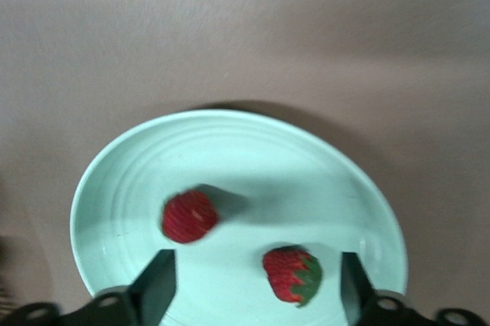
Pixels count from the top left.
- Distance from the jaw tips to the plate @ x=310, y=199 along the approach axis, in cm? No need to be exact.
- Close to 3 centimeters.
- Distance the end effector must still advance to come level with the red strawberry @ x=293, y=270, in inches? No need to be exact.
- Estimated 1 inch.
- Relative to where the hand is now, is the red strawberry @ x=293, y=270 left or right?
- My answer: right.
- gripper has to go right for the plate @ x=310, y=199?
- Yes.
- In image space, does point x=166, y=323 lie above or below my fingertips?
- Point x=166, y=323 appears below the fingertips in the shot.
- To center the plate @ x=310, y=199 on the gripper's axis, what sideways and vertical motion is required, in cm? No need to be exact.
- Move 3 centimeters right and 3 centimeters up.
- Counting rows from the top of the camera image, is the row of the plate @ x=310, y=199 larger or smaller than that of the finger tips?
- The row number is smaller for the plate @ x=310, y=199.
